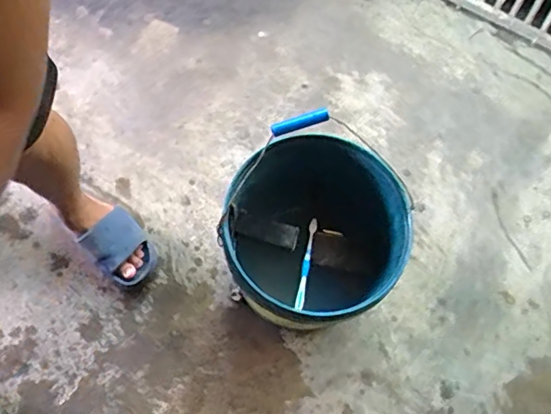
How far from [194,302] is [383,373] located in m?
0.421

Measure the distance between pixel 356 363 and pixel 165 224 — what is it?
506 millimetres

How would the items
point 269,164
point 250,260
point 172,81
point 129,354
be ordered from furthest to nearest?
point 172,81, point 269,164, point 129,354, point 250,260

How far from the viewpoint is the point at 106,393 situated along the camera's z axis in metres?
1.058

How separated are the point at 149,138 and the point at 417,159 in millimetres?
655

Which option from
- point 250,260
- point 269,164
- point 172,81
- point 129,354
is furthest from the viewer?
point 172,81

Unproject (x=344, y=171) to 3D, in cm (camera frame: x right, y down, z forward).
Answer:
(13.4, -6.9, 105.1)

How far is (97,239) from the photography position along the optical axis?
43.71 inches

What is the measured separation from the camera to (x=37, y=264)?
45.85 inches

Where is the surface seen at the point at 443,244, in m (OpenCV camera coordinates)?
(0.388, 0.086, 1.252)

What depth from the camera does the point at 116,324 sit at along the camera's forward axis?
111.3cm

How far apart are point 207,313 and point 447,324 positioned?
509 mm

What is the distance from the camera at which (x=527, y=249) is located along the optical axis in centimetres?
126.2

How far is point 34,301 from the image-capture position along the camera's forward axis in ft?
3.674

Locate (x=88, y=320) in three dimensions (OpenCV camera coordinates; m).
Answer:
(-0.393, 0.239, 1.113)

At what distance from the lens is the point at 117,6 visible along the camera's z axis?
4.985 ft

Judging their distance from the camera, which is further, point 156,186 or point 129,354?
point 156,186

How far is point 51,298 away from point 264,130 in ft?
2.028

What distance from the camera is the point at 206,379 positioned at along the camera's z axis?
1.081 meters

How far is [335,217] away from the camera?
1.125m

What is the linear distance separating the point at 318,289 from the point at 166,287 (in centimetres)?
34.4

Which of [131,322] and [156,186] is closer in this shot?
[131,322]

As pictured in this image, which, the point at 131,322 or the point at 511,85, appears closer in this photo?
the point at 131,322
